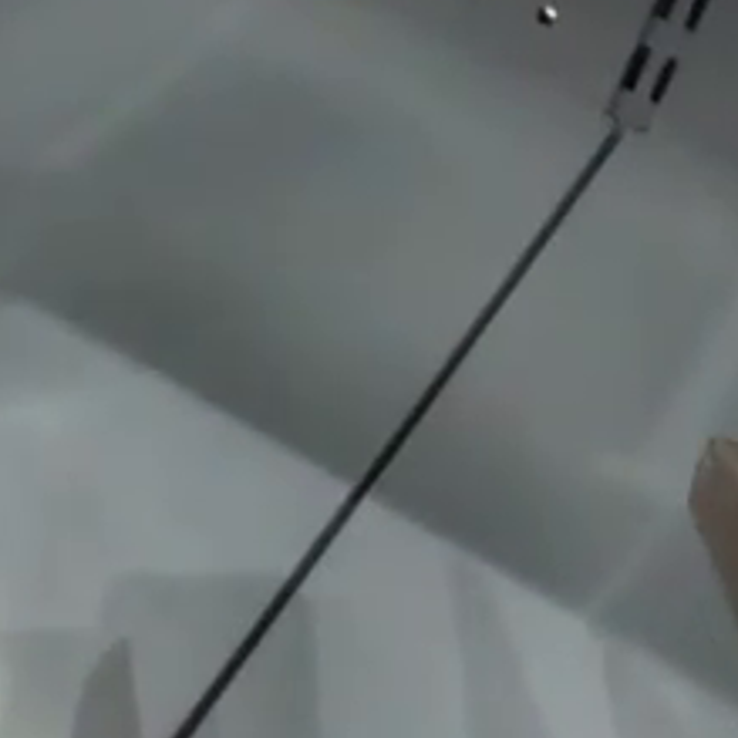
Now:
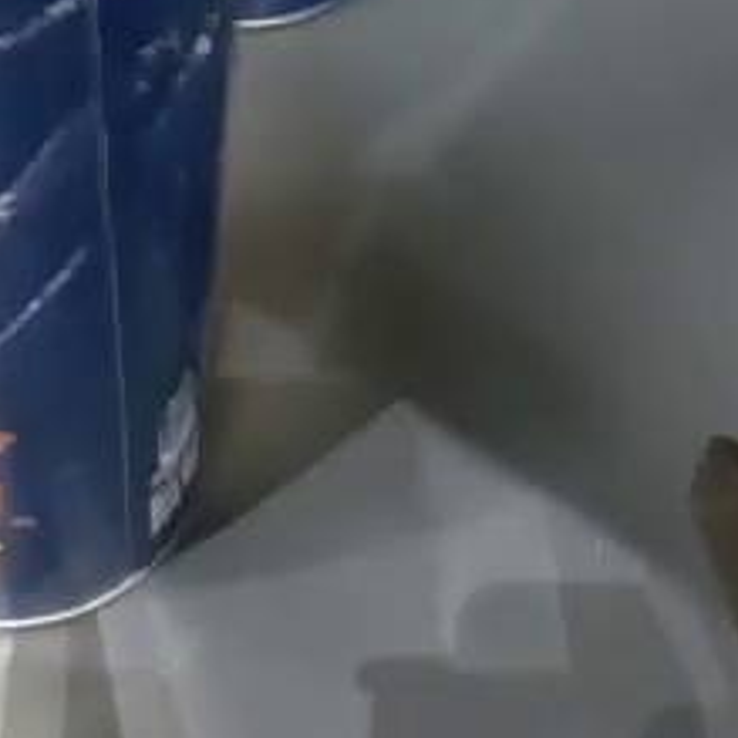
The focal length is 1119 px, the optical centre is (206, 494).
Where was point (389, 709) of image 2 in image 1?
[37, 516]
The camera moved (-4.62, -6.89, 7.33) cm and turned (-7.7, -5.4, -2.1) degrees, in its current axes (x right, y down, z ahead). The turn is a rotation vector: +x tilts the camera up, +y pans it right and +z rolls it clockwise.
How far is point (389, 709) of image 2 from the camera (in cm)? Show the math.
Same point in image 1: (37, 516)
Lens distortion: small
Corrected for the turn = (37, 516) rotated by (7.7, 5.4, 2.1) degrees = (145, 361)
Shift in y = 361 - 709 = -348 px
Pixels from centre = 361 - 494 = -133 px
Depth = (focal length * move down - pixels from centre * move ahead) / shift = (1119 * (-6.89) - (-133) * 7.33) / (-348) = (-7709.91 - (-974.89)) / (-348) = -6735.02 / (-348) = 19.4 cm
